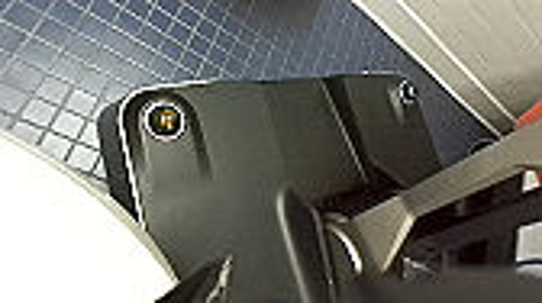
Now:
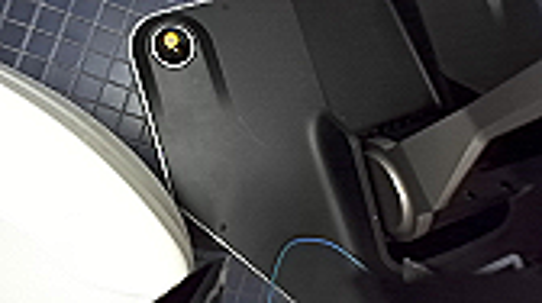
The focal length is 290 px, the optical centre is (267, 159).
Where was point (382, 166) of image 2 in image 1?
[338, 237]
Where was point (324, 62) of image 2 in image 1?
[284, 144]
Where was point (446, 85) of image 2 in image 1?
[373, 170]
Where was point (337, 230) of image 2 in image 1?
[300, 296]
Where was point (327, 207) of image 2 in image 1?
[291, 273]
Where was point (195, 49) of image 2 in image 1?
[184, 127]
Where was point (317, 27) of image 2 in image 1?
[279, 114]
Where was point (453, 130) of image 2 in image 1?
[392, 214]
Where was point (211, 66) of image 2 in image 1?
[197, 142]
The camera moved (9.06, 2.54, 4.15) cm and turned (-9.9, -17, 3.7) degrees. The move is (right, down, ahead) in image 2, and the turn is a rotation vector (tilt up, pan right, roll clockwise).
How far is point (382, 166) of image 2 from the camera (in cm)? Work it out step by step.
Match in image 1: (338, 237)
Lens distortion: small
Corrected for the turn = (338, 237) rotated by (9.9, 17, -3.7) degrees = (440, 183)
Disparity in x = 440 - 382 = 58 px
Pixels from centre = 440 - 267 = 173 px
Depth = (focal length * move right - pixels from centre * move ahead) / disparity = (290 * 9.06 - 173 * 4.15) / 58 = (2627.4 - 717.95) / 58 = 1909.45 / 58 = 32.9 cm
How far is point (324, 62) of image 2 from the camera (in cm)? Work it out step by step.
Match in image 1: (284, 144)
Lens distortion: small
Corrected for the turn = (284, 144) rotated by (9.9, 17, -3.7) degrees = (374, 86)
Disparity in x = 374 - 324 = 50 px
Pixels from centre = 374 - 267 = 107 px
Depth = (focal length * move right - pixels from centre * move ahead) / disparity = (290 * 9.06 - 107 * 4.15) / 50 = (2627.4 - 444.05) / 50 = 2183.35 / 50 = 43.7 cm
